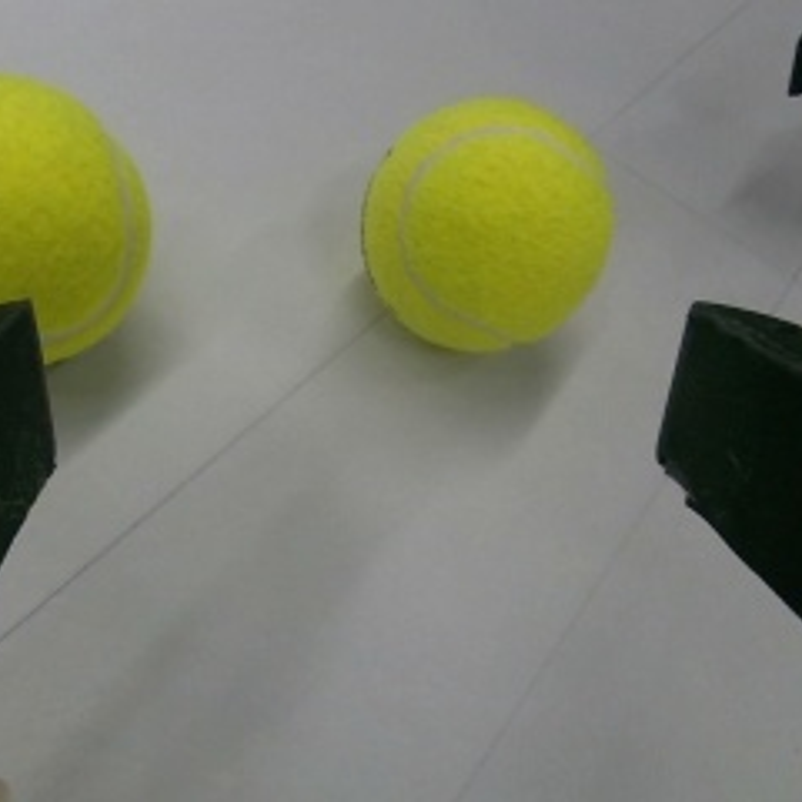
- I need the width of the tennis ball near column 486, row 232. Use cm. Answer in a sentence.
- The estimated width of the tennis ball near column 486, row 232 is 6.2cm.
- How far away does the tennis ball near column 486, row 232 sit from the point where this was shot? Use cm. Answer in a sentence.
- From the lens, the tennis ball near column 486, row 232 is about 16.9cm away.
